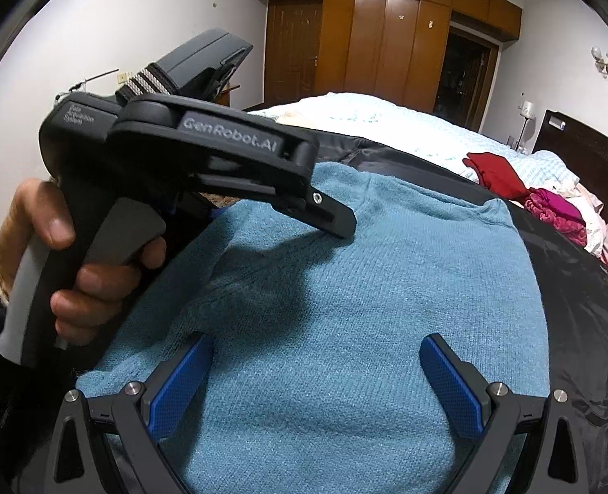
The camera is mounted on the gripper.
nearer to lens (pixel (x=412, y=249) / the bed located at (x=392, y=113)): pixel (x=412, y=249)
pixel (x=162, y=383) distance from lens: 6.4 cm
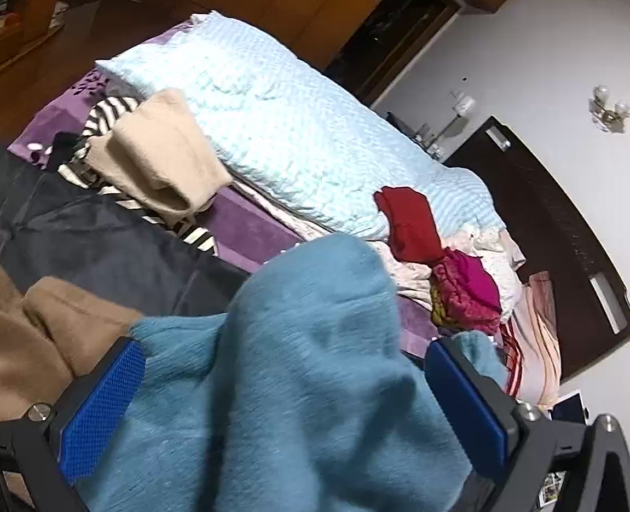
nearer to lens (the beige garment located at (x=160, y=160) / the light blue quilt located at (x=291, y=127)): the beige garment
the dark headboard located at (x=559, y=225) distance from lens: 143.1 cm
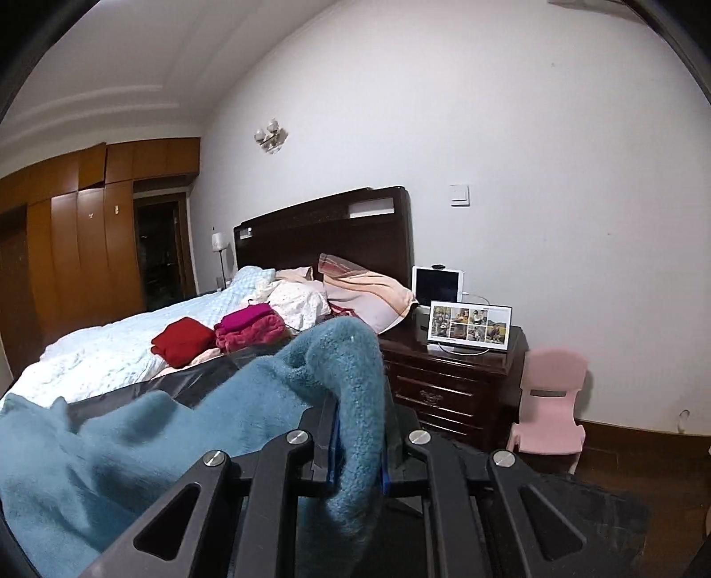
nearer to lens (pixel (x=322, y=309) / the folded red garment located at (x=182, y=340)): the folded red garment located at (x=182, y=340)
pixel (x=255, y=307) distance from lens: 103.3 cm
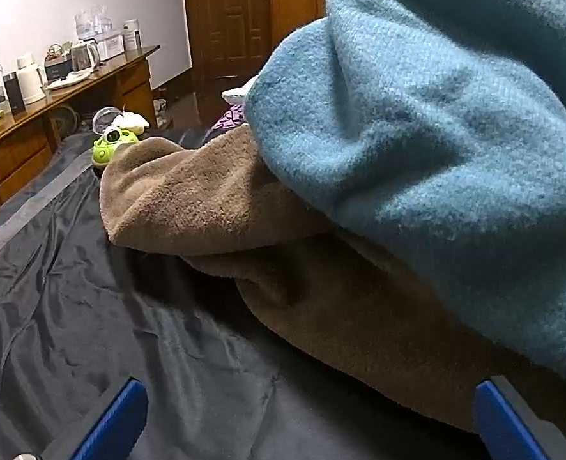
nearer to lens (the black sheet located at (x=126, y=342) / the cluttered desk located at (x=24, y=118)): the black sheet
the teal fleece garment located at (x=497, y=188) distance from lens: 10.7 cm
